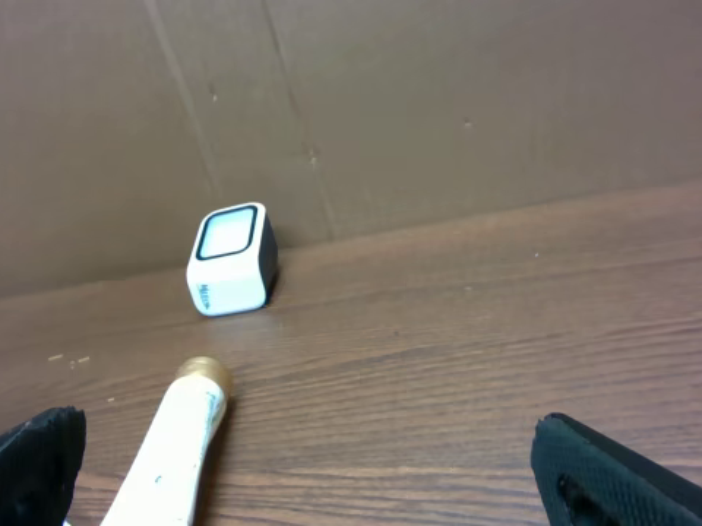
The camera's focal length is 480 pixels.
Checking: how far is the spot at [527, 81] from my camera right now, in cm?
55.2 cm
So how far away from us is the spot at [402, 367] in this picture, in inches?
15.5 in
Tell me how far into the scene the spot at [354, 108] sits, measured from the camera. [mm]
591 mm
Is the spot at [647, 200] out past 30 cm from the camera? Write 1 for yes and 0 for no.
1
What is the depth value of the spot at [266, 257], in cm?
56.5 cm
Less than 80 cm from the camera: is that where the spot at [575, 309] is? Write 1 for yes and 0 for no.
1
